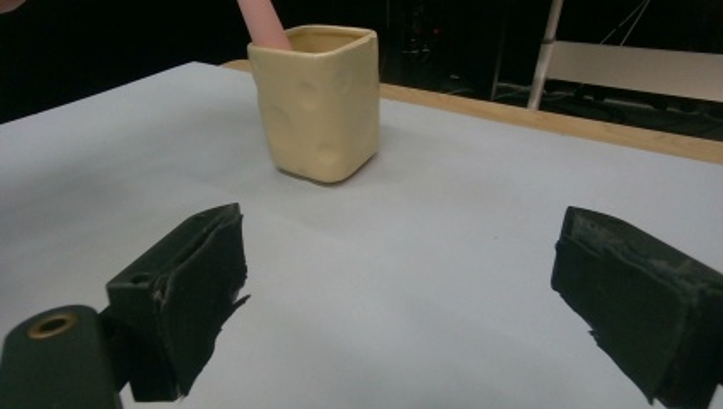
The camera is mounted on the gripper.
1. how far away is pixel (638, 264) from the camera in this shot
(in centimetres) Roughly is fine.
7 cm.
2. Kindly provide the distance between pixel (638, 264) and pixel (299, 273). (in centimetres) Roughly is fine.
Around 20 cm, point to point.
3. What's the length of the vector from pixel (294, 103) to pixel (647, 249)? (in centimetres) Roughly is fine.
I get 25 cm.
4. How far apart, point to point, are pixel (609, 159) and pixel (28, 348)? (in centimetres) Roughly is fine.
39 cm
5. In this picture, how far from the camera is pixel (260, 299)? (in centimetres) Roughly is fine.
I'd say 23 cm.
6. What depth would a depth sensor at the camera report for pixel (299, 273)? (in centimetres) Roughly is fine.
I'd estimate 24 cm.
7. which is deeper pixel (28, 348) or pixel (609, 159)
Pixel (609, 159) is more distant.
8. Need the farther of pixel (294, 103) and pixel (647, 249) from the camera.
I think pixel (294, 103).
